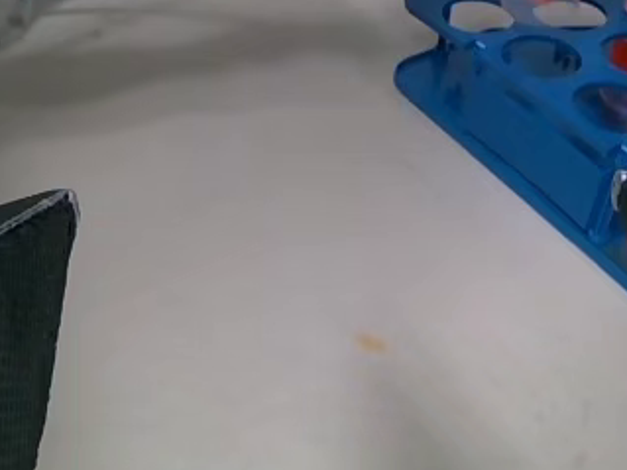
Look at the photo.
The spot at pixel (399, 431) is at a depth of 23.0 cm.
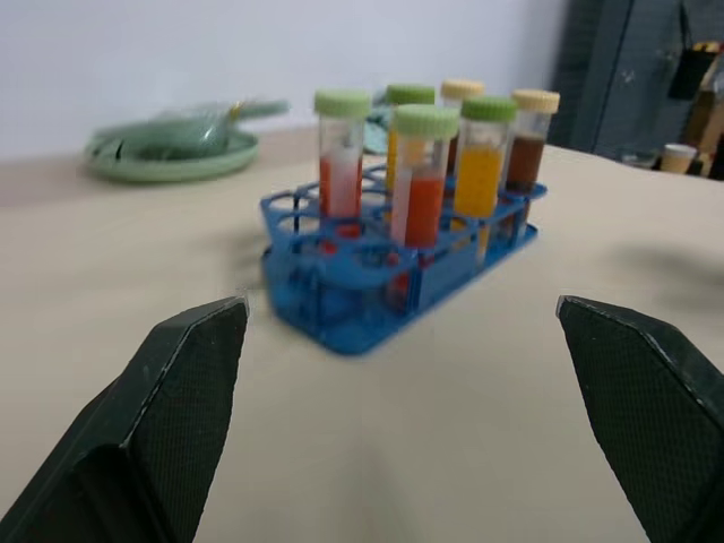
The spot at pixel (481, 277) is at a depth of 31.7 cm.
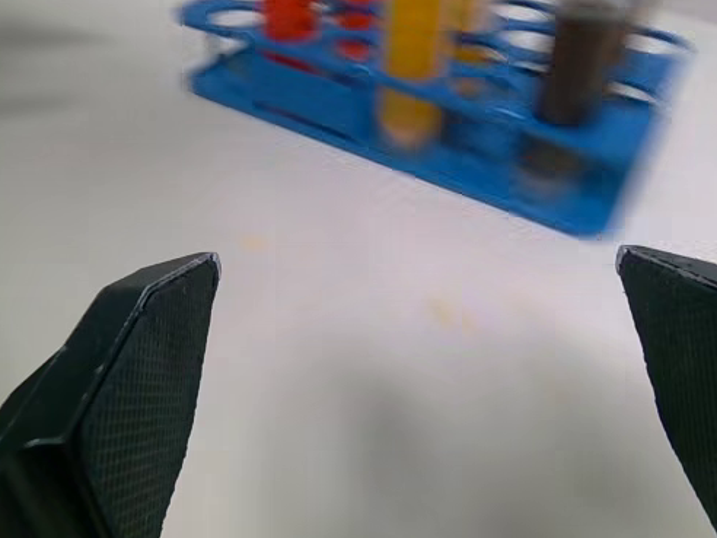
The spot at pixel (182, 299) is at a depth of 8.6 cm.
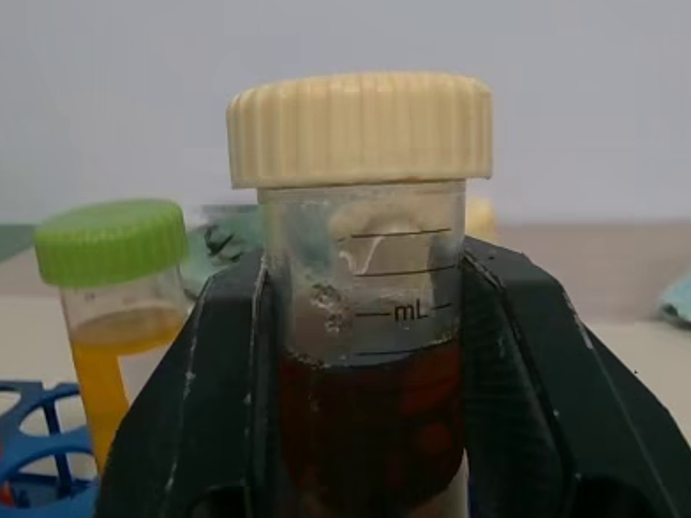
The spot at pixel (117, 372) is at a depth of 16.2 cm.
